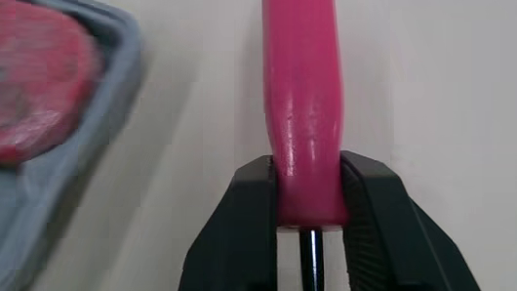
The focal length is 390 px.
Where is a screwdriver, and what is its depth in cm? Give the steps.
Pixel: (299, 61)
Edge pixels: (272, 147), (339, 144)
Span in pixels = √((339 - 272)² + (147 - 144)²) = 67 px
Physical span ≈ 1.7 cm
Depth = focal length × physical span / span in pixels = 390 × 1.7 / 67 = 9.9 cm
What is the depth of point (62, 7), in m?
0.145
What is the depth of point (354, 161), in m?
0.090
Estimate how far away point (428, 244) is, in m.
0.063
